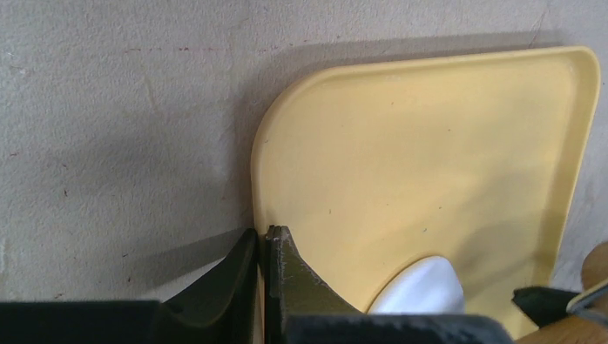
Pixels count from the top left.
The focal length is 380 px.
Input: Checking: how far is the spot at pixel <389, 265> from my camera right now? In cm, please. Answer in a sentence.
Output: From the viewpoint of this photo, the spot at pixel <389, 265> is 20 centimetres away.
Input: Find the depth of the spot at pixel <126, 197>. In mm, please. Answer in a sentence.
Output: Relative to the camera, the spot at pixel <126, 197> sits at a depth of 122 millimetres.
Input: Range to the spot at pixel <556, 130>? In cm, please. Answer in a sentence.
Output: The distance from the camera to the spot at pixel <556, 130> is 24 centimetres.
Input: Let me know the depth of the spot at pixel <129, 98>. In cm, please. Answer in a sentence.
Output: The spot at pixel <129, 98> has a depth from the camera of 11 centimetres.
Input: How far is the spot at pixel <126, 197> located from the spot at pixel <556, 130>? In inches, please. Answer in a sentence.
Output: The estimated distance from the spot at pixel <556, 130> to the spot at pixel <126, 197> is 10 inches.
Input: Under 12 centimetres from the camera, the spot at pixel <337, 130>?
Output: No.
